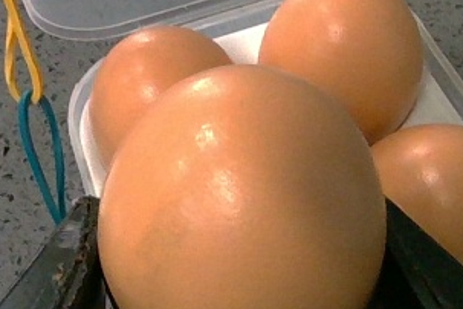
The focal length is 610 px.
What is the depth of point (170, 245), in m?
0.07
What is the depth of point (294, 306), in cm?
7.3
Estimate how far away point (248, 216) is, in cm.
7.4
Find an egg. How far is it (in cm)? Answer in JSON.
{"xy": [243, 208], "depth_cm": 7.4}
